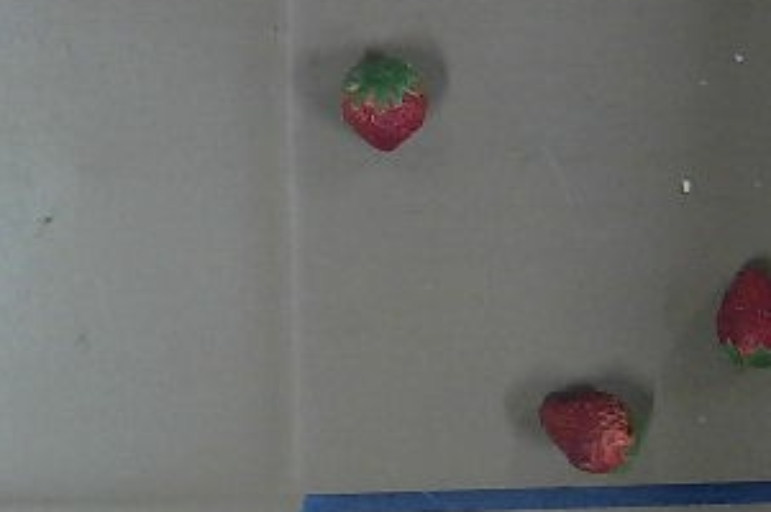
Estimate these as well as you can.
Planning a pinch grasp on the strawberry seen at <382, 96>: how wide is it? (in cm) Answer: Roughly 3.2 cm.
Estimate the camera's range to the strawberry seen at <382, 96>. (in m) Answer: Roughly 0.438 m.
